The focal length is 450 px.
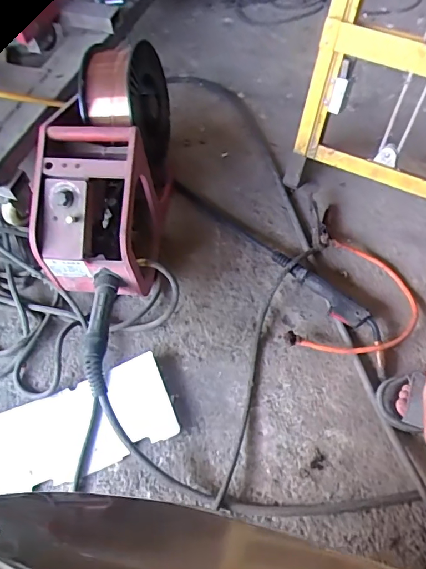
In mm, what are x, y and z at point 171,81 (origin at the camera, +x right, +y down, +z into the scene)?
(-131, -636, 1400)

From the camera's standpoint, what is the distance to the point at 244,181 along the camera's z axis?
3.815 ft

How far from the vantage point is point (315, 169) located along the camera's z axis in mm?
1071

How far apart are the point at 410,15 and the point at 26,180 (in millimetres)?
1411

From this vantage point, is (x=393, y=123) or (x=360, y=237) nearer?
(x=393, y=123)

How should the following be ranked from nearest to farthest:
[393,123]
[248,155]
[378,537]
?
[378,537] < [393,123] < [248,155]

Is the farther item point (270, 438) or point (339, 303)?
point (339, 303)

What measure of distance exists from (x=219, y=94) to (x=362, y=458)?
1.041m

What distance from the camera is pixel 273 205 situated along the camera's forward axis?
1120 mm

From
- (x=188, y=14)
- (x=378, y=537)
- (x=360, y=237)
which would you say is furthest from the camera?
(x=188, y=14)

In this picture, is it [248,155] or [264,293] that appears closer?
[264,293]

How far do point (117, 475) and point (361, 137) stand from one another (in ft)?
3.433

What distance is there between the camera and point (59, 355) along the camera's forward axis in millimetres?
953

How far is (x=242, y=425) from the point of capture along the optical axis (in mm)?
858

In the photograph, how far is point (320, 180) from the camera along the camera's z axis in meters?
1.114

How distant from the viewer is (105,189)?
86.3 cm

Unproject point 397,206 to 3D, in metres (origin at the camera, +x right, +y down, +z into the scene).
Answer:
(0.462, -0.194, 1.113)

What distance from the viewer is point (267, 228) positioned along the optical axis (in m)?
1.090

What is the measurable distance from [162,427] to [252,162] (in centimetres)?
71.3

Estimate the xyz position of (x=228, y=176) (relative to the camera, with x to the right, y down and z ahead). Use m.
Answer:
(0.040, -0.280, 1.164)

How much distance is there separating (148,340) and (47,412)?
24.2 centimetres

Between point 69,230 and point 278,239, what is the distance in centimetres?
48.8

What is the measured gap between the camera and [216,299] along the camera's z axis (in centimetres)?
100.6
